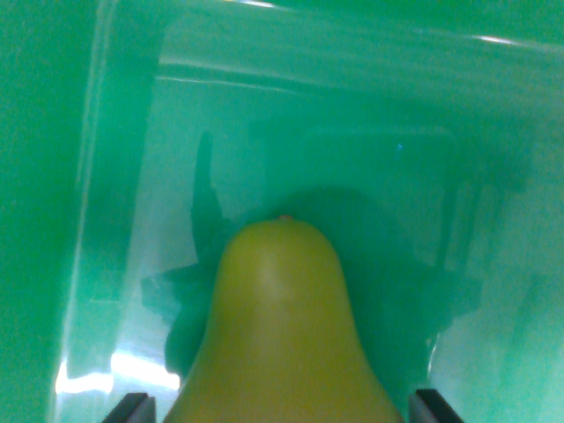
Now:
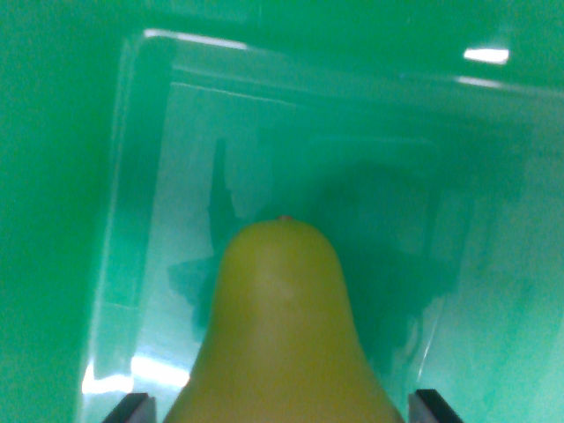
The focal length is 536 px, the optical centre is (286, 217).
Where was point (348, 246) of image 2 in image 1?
[349, 239]
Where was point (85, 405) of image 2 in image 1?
[59, 406]
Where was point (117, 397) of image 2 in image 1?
[94, 396]
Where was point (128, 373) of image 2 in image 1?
[107, 371]
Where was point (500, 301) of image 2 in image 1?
[512, 302]
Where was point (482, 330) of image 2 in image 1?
[492, 332]
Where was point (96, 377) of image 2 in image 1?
[70, 376]
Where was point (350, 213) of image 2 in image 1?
[351, 203]
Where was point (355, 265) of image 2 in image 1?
[356, 260]
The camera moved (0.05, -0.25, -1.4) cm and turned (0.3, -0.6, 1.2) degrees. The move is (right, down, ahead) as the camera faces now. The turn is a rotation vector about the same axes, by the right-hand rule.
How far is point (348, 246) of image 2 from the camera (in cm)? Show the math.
In image 1: (349, 239)
Lens distortion: small
With the camera's turn undone = (349, 239) rotated by (-0.3, 0.6, -1.2) degrees = (355, 240)
Disparity in x = 355 − 348 = 7 px, too small to triangulate
Depth by eye ≈ 17.0 cm
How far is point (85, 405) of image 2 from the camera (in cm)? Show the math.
In image 1: (59, 406)
Lens distortion: small
With the camera's turn undone = (59, 406) rotated by (-0.3, 0.6, -1.2) degrees = (69, 413)
Disparity in x = 69 − 85 = -16 px
Pixels from centre = 69 − 286 = -217 px
Depth = (focal length × move right − pixels from centre × move ahead) ÷ disparity = (536 × 0.05 − (-217) × (-1.4)) ÷ (-16) = (26.8 − 303.8) ÷ (-16) = -277 ÷ (-16) = 17.3 cm
